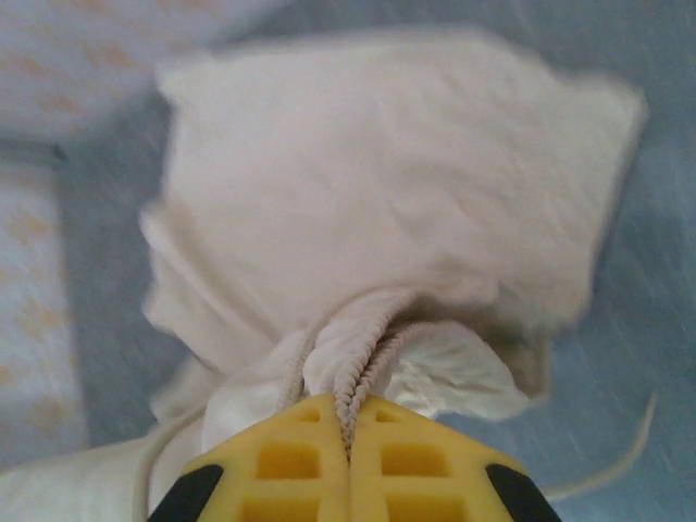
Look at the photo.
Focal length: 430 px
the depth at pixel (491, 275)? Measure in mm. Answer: Around 259 mm.
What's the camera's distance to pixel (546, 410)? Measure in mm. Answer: 262 mm from the camera.
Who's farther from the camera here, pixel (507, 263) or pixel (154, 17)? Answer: Pixel (154, 17) is the more distant one.
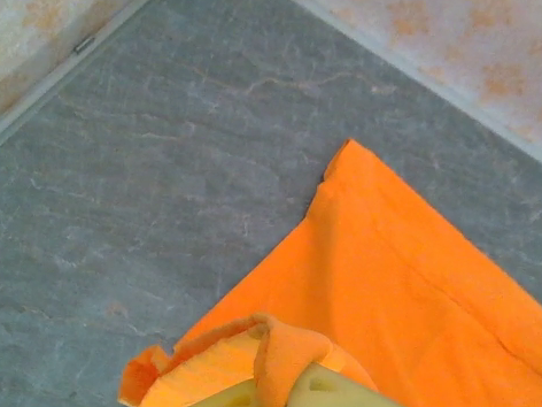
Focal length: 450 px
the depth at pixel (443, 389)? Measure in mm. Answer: Around 404 mm.
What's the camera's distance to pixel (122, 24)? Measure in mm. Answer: 501 mm from the camera.
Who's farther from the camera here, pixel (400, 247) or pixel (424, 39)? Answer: Pixel (424, 39) is the more distant one.
